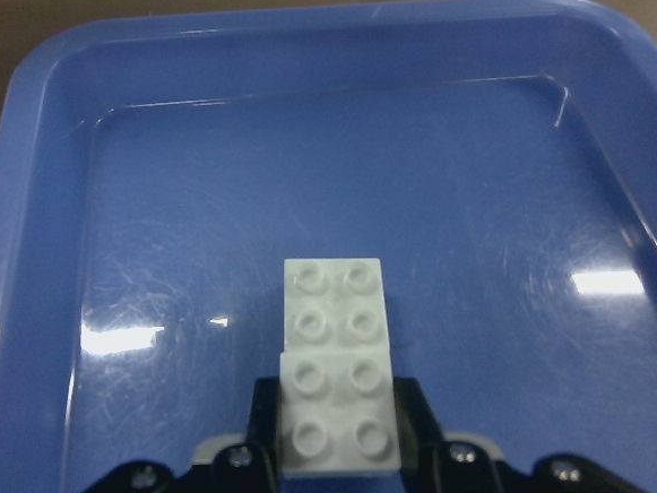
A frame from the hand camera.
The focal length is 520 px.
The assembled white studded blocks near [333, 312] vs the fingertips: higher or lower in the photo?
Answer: Higher
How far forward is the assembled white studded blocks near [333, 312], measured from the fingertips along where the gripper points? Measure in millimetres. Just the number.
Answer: 8
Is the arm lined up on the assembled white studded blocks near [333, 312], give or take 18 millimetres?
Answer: No
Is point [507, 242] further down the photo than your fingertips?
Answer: No
